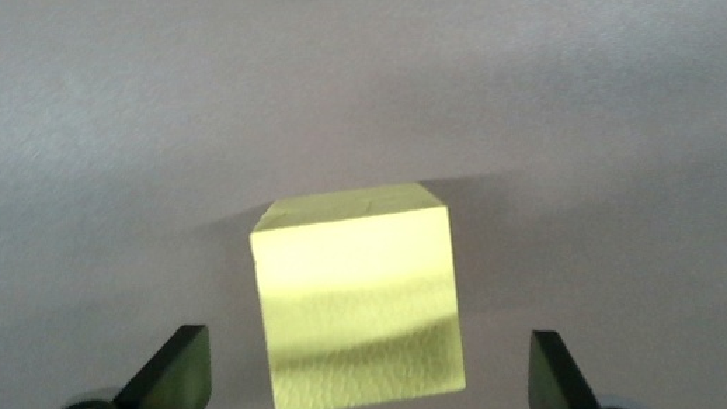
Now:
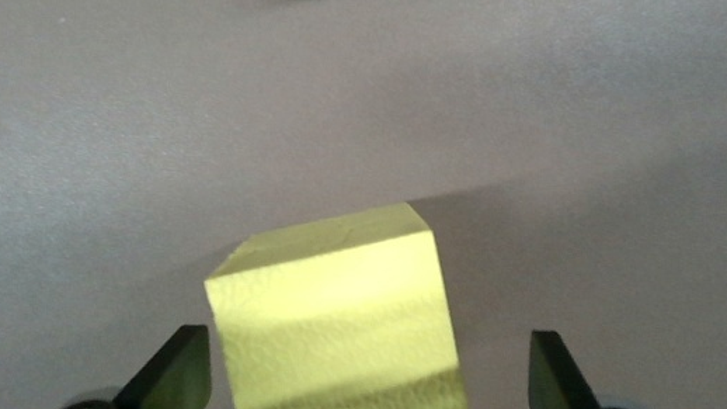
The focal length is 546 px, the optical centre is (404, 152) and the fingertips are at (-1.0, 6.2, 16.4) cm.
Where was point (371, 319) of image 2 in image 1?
[387, 278]
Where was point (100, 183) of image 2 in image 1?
[145, 140]
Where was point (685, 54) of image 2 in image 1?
[675, 74]
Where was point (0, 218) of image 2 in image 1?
[52, 164]
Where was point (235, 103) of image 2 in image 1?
[272, 79]
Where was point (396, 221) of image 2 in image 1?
[411, 197]
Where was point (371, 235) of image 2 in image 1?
[391, 207]
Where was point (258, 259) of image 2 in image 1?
[291, 219]
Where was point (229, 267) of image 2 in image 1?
[266, 224]
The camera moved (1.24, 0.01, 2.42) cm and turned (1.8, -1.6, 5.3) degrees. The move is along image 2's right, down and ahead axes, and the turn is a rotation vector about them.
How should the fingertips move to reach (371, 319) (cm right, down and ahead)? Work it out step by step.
Same point in image 1: (387, 278)
Lens distortion: small
With the camera's turn undone = (387, 278) rotated by (-1.8, 1.6, -5.3) degrees = (415, 296)
Shift in x = 415 − 371 = 44 px
Pixels from centre = 415 − 404 = 11 px
Depth = (focal length × move right − pixels from centre × move ahead) ÷ shift = (546 × 1.24 − 11 × 2.42) ÷ 44 = (677.04 − 26.62) ÷ 44 = 650.42 ÷ 44 = 14.8 cm
Right of the camera = (x − centre x) × depth ÷ focal length = (371 − 404) × 14.8 ÷ 546 = -0.9 cm
Down from the camera = (y − centre y) × depth ÷ focal length = (319 − 152) × 14.8 ÷ 546 = 4.5 cm
Offset = (right, down, depth) − fingertips = (-0.9, 4.5, 14.8) − (-1.0, 6.2, 16.4) = (0.1, -1.7, -1.6) cm
Between the fingers? no
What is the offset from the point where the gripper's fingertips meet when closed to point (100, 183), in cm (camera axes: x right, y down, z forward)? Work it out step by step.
Same point in image 1: (145, 140)
Lens distortion: small
With the camera's turn undone = (145, 140) rotated by (-1.8, 1.6, -5.3) degrees = (164, 180)
Shift in x = 164 − 100 = 64 px
Pixels from centre = 164 − 404 = -240 px
Depth = (focal length × move right − pixels from centre × move ahead) ÷ shift = (546 × 1.24 − (-240) × 2.42) ÷ 64 = (677.04 − (-580.8)) ÷ 64 = 1257.84 ÷ 64 = 19.7 cm
Right of the camera = (x − centre x) × depth ÷ focal length = (100 − 404) × 19.7 ÷ 546 = -11.0 cm
Down from the camera = (y − centre y) × depth ÷ focal length = (183 − 152) × 19.7 ÷ 546 = 1.1 cm
Offset = (right, down, depth) − fingertips = (-11.0, 1.1, 19.7) − (-1.0, 6.2, 16.4) = (-10.0, -5.1, 3.3) cm
Between the fingers? no
